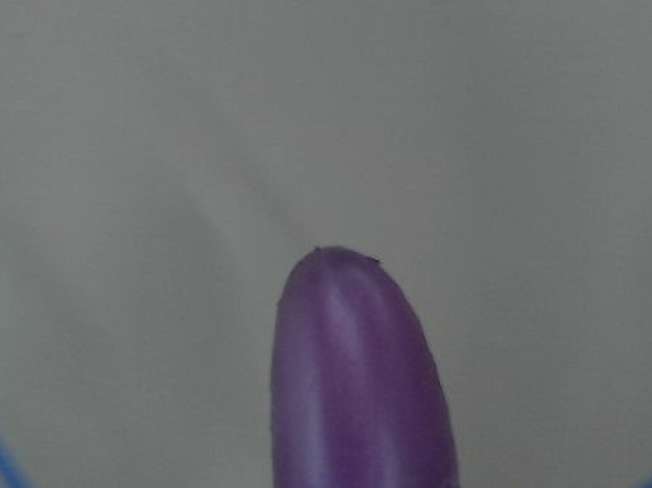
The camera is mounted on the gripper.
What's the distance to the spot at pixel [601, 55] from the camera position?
around 238 mm
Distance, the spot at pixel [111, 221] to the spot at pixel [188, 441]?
around 100 mm
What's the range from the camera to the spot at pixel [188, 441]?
around 282 mm
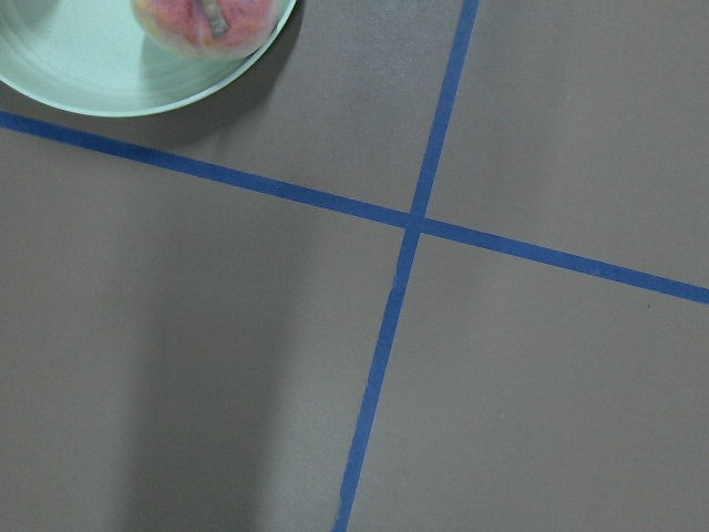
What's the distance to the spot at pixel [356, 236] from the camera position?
around 336 mm
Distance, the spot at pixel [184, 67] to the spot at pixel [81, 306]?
around 167 mm
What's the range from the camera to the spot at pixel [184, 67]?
around 322 mm
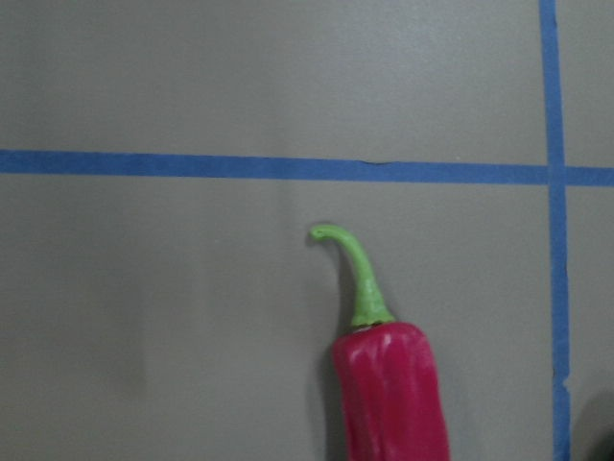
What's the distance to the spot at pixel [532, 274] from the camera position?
around 224 mm
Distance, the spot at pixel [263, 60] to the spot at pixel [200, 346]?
around 134 mm
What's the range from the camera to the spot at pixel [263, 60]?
around 209 mm
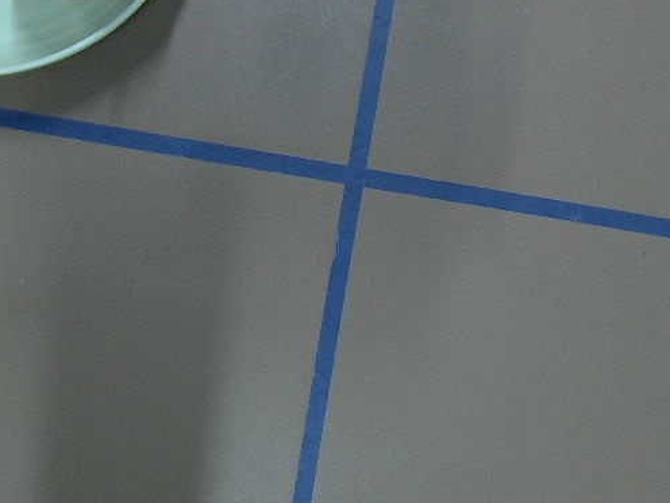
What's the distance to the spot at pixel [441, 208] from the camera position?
around 349 mm
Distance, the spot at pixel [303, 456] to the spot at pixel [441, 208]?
around 156 mm
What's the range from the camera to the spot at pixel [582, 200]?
around 356 mm
